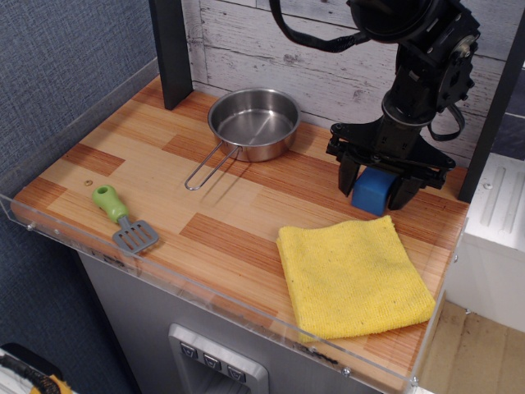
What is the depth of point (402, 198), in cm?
43.3
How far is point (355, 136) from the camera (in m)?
0.411
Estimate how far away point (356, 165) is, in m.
0.420
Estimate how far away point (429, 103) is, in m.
0.353
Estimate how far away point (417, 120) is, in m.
0.363
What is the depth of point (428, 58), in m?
0.299
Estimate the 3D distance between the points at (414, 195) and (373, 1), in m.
0.230
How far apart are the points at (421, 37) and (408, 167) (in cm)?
15.1
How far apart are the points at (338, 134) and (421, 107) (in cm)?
7.8
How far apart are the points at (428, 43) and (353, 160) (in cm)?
14.0
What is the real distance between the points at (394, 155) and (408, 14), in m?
0.167
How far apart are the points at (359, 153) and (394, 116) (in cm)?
6.6
